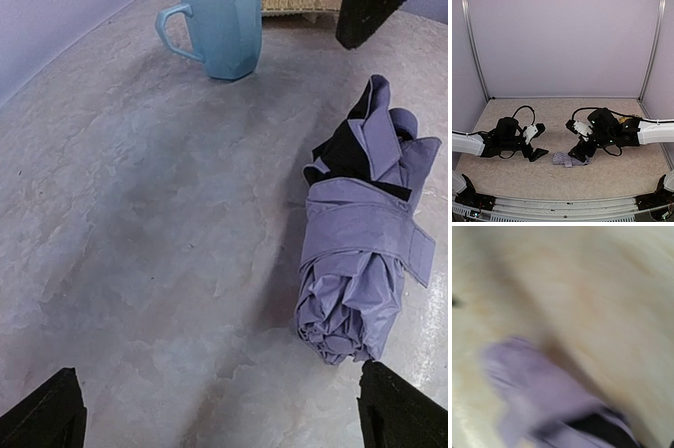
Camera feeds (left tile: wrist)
What move in the plane perpendicular to the gripper's axis makes the tool tip face the light blue mug near <220, 37> head-on (cm)? Digits only. Positive means left and down.
Answer: [-0.4, -12.5]
Would the light blue mug near <220, 37> remain out ahead of the end effector after it moves 12 centimeters forward?
Answer: Yes.
